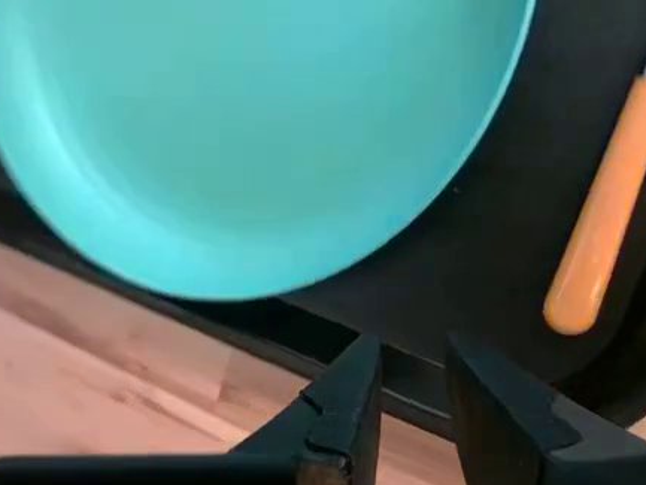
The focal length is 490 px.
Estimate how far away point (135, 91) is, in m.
0.238
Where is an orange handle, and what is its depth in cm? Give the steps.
Pixel: (579, 285)
Edges: (588, 197), (632, 213)
Apparent span = √((632 - 588)² + (213 - 197)²) = 47 px
True span ≈ 1.7 cm
Distance = focal length × true span / apparent span = 490 × 1.7 / 47 = 17.7 cm
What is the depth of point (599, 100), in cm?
18.5
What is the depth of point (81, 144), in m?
0.241
